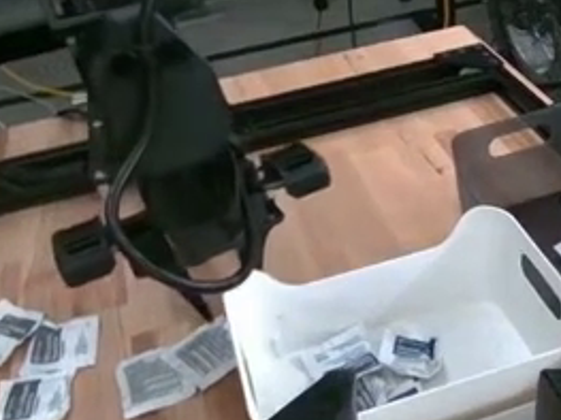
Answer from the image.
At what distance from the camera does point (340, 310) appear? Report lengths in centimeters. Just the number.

47.2

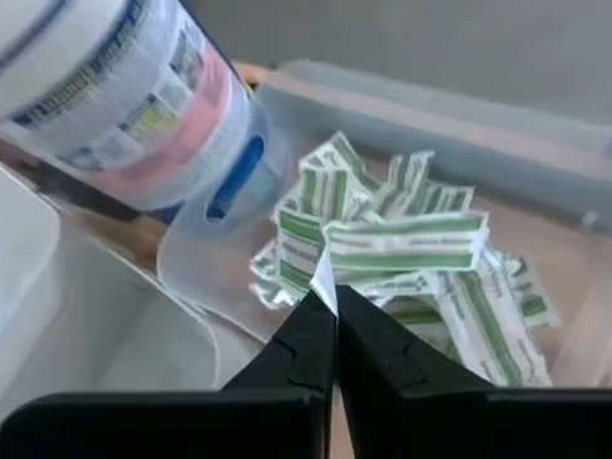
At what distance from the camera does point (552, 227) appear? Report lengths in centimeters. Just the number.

21.5

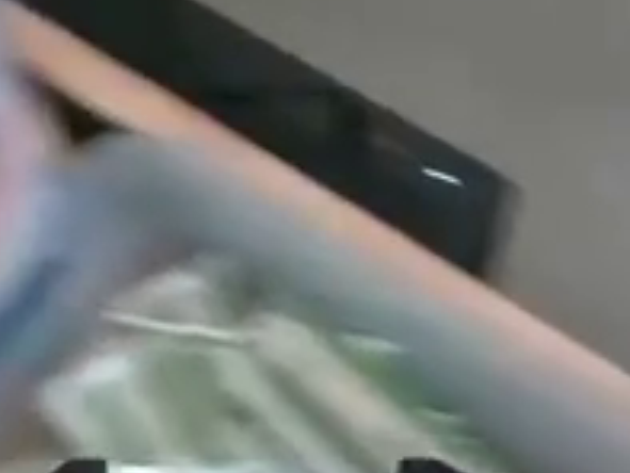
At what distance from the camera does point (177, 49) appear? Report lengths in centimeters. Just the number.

76.2

